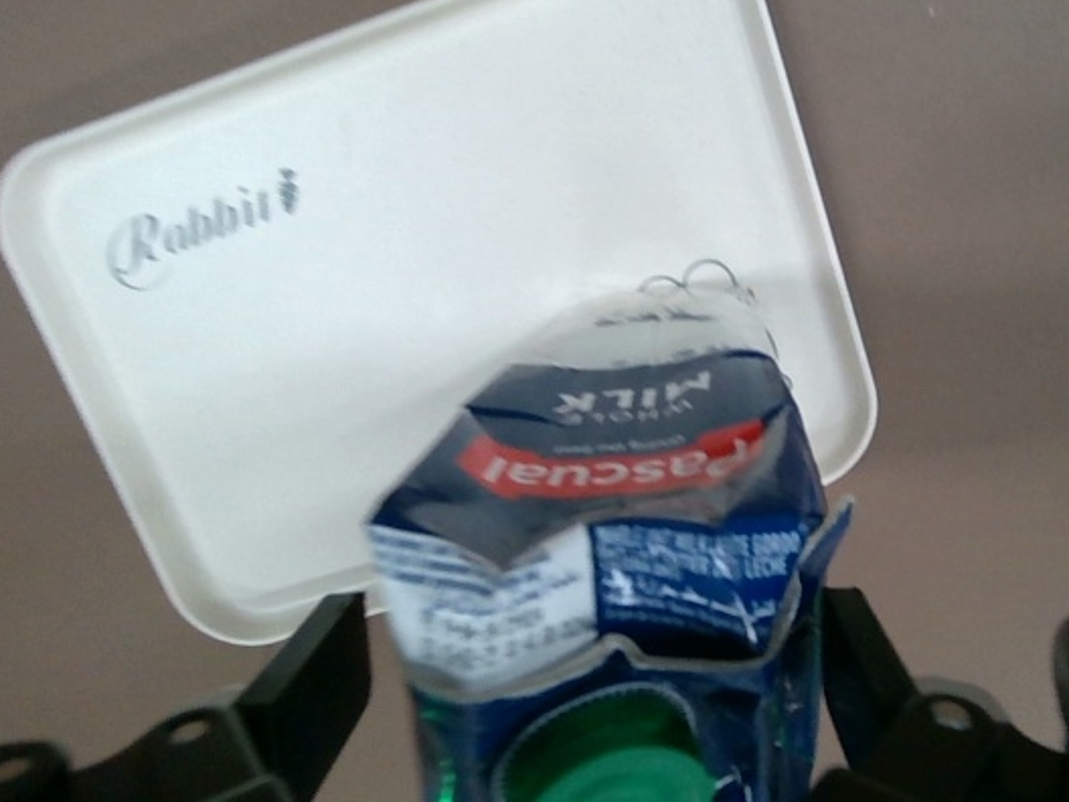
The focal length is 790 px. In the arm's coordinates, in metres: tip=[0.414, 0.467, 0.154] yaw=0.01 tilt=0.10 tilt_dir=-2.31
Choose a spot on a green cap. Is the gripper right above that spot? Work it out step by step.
Green cap: pixel (616, 746)
Where the gripper would land: (641, 400)
Offset right in the image ≈ 0.010 m, after correcting for the viewing angle (in raw pixels, the point is left of the landing spot)
Offset up in the image ≈ 0.011 m, after correcting for the viewing angle (in raw pixels, the point is below the landing spot)
Image right, in the arm's axes = (cos(yaw), sin(yaw)) = (cos(0.01), sin(0.01)) = (1.000, 0.010)
Image up, in the arm's axes = (-sin(yaw), cos(yaw)) = (-0.010, 1.000)
Move = offset right × image right + offset up × image up = 0.010 × (1.000, 0.010) + 0.011 × (-0.010, 1.000) = (0.010, 0.011) m
Goal = tip + move = (0.414, 0.467) + (0.010, 0.011) = (0.424, 0.478) m
Length of the move = √(0.010² + 0.011²) = 0.015 m
Lined up (within 0.02 m)? 0.015 < 0.02, so yes
